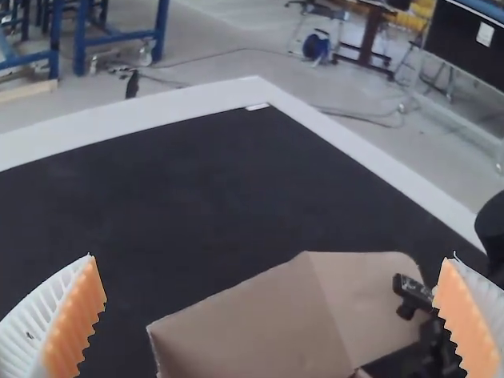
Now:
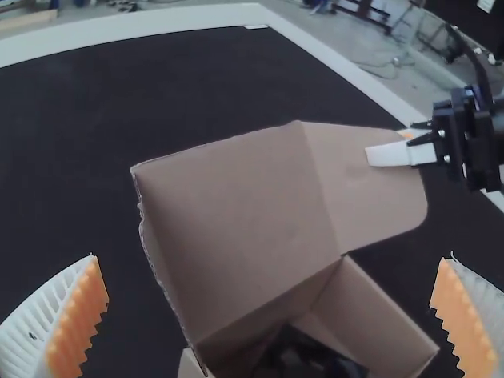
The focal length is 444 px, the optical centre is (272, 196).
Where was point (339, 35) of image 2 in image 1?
[343, 87]
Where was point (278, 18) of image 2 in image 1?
[279, 91]
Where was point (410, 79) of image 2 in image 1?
[417, 125]
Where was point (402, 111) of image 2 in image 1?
[410, 184]
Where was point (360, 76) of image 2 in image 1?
[366, 150]
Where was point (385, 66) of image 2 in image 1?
[391, 115]
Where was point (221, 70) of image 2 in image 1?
[225, 163]
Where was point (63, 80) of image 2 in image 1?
[67, 186]
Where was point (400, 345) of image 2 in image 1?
out of view
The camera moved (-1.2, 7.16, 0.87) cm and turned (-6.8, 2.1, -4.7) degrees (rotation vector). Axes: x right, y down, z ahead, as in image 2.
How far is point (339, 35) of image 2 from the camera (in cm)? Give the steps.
Match in image 1: (343, 87)
Lens distortion: too large to triangulate
Estimated depth ≈ 370.7 cm
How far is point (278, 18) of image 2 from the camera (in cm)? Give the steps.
Match in image 1: (279, 91)
Lens distortion: too large to triangulate
Estimated depth ≈ 114.1 cm
